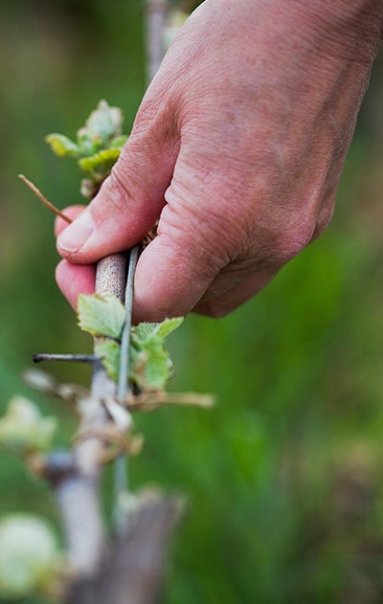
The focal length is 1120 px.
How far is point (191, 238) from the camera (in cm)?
49.6
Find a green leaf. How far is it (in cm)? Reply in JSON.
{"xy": [151, 353], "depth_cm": 40.8}
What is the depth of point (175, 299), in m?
0.503
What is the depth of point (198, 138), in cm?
48.3
